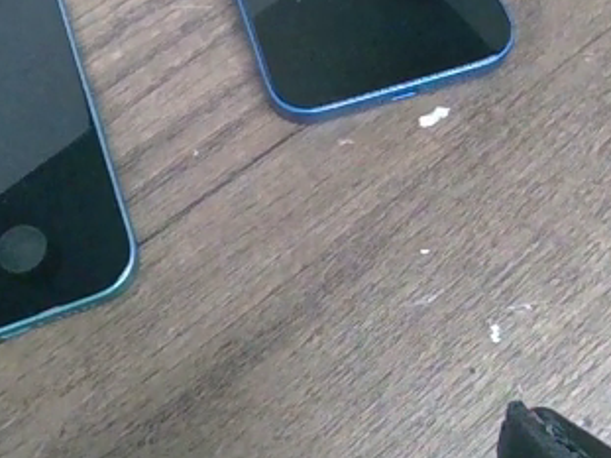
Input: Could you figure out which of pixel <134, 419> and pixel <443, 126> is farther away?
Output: pixel <443, 126>
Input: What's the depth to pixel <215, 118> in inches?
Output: 8.4
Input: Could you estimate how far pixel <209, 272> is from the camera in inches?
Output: 7.8
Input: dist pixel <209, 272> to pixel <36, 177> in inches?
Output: 2.1
